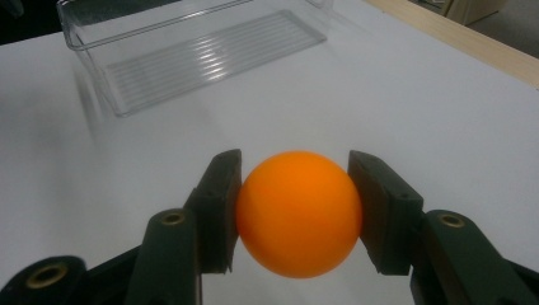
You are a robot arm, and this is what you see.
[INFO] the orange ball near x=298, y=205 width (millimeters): 36
